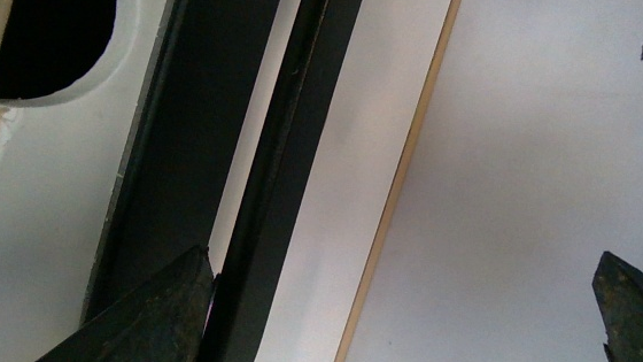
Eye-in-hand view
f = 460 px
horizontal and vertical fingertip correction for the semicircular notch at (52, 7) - 2.5 inches to the left; 2.2 inches up.
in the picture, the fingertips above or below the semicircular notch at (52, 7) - Below.
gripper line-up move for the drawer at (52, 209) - 2.6 inches to the left; 0.9 inches up.
